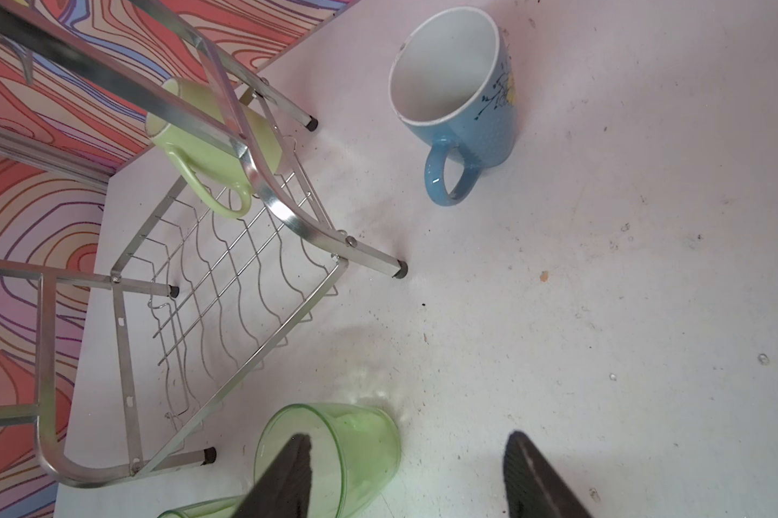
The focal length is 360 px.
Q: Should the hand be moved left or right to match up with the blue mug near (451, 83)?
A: Right!
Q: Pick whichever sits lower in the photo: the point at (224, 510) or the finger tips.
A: In the photo, the point at (224, 510) appears lower than the finger tips.
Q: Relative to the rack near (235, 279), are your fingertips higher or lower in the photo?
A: The fingertips are lower in the photo.
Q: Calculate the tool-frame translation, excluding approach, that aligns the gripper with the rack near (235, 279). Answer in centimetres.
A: Go 20.8 cm left and 15.9 cm down.
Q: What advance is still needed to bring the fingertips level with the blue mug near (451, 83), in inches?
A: 10.2 in more.
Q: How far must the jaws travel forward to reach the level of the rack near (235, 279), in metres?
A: 0.340 m along the approach axis.
